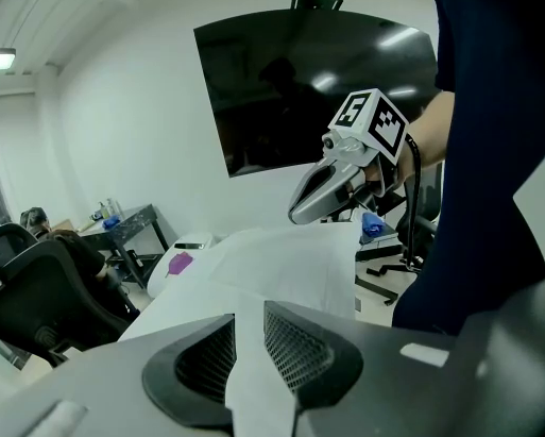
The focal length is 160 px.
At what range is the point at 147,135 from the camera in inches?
36.77

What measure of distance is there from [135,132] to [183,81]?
0.552 m

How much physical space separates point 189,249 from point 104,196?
3.822ft

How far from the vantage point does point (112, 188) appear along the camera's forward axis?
1076 mm

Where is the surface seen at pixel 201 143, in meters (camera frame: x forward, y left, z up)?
(1.002, 0.486, 0.540)

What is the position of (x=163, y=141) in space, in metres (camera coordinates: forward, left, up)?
(0.970, 0.798, 0.589)

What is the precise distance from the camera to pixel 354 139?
0.624 ft

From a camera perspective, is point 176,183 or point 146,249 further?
point 146,249

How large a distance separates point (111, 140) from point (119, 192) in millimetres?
492

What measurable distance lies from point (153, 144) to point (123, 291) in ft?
3.476

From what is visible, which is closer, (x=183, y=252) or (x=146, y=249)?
(x=183, y=252)

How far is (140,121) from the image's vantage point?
88.2cm

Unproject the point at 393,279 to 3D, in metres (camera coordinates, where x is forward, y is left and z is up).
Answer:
(1.170, -1.036, -0.493)

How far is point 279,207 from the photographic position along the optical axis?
123.4cm

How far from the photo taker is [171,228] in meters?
1.276

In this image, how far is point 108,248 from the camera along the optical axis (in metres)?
0.784

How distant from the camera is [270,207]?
4.037ft

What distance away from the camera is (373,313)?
3.169ft

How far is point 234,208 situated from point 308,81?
3.121 ft

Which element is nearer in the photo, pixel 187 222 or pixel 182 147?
pixel 182 147

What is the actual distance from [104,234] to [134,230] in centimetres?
22.5
